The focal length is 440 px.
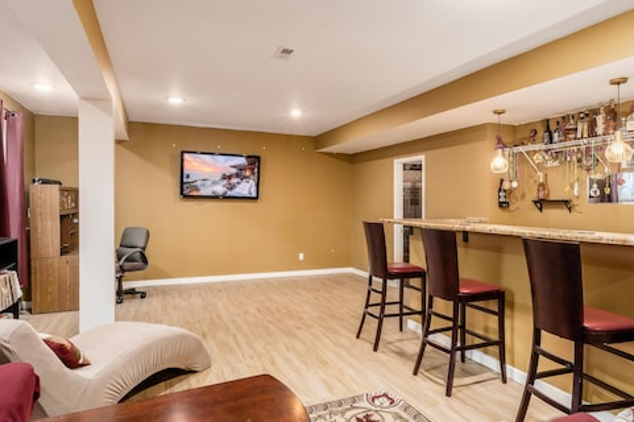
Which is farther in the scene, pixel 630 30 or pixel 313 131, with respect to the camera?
pixel 313 131

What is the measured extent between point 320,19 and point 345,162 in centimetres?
530

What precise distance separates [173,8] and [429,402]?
307 centimetres

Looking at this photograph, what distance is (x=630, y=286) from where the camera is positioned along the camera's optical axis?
2286 mm

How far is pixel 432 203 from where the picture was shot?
590 centimetres

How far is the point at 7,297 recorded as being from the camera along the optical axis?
14.5ft

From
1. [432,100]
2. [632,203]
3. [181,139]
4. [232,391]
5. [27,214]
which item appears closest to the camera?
[232,391]

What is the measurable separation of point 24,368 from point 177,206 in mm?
5444

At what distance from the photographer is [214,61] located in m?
4.07

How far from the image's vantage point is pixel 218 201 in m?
7.43

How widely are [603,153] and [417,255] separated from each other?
78.3 inches

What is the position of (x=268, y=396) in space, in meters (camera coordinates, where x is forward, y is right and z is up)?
(1.90, -0.21, -0.80)

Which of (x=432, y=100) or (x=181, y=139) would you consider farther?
(x=181, y=139)

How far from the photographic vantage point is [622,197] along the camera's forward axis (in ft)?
12.6

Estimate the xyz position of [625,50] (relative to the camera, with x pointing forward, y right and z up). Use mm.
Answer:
(2700, 1969, 1022)

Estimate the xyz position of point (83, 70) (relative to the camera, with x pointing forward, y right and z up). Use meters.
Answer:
(3.44, -1.68, 1.01)

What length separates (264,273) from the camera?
7.69 meters

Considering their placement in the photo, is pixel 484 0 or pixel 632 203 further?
pixel 632 203

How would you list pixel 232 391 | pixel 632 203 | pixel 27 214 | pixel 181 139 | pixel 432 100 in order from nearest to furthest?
pixel 232 391, pixel 632 203, pixel 432 100, pixel 27 214, pixel 181 139

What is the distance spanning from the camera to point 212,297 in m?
6.19

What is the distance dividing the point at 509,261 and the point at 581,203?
165 centimetres

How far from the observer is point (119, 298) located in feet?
19.7

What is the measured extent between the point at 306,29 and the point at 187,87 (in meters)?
2.17
